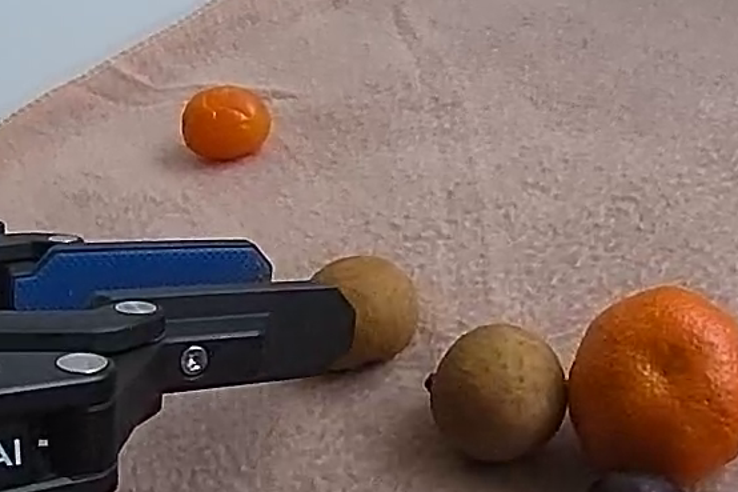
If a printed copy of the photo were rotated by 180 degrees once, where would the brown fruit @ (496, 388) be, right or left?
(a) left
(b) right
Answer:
a
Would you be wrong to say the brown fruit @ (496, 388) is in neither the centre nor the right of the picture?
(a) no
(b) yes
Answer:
b
